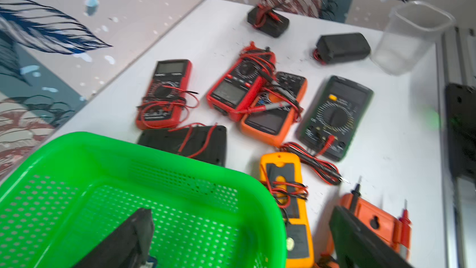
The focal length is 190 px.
If the black probe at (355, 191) were nudged slightly to the left in the image, would the gap between it and the yellow multimeter at (281, 164) in the photo shrink?
yes

If the camera turned toward the black probe and badly overshot, from which edge of the view would the black probe leave, left or right?
left

